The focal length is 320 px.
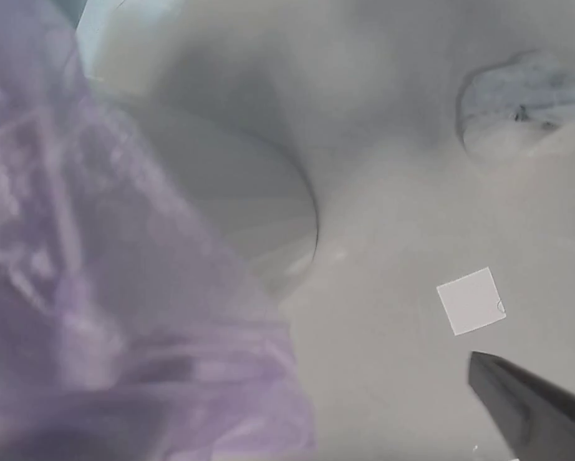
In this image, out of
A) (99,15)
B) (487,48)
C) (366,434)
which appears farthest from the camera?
(99,15)

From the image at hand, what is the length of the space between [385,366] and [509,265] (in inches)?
5.89

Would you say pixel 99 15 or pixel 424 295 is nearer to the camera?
pixel 424 295

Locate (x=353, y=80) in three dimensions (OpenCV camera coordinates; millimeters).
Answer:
(58, -137, 274)

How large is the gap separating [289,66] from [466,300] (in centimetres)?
27.6

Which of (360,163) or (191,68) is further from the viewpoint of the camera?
(191,68)

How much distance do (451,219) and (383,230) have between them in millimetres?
60

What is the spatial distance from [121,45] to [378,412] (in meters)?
0.57

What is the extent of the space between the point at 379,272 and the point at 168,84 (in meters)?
0.33

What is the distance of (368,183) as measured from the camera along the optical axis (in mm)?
279

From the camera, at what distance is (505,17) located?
203mm

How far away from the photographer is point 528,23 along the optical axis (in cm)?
19.4

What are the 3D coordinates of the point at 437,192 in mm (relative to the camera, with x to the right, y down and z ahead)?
(126, -32, 253)

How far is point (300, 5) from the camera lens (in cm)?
28.7

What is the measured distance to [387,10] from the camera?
250mm

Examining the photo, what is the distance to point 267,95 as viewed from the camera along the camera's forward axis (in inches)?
12.37

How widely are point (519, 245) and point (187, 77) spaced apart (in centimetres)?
39.0

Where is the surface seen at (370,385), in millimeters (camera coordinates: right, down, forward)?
(79, 156, 300)

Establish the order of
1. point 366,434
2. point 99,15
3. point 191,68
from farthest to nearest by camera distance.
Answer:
point 99,15 → point 191,68 → point 366,434

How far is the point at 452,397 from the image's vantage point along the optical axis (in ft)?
0.86

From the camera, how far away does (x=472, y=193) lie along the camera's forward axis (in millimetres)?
239

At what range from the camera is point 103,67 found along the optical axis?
42.6cm

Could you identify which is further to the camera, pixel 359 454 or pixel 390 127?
pixel 359 454
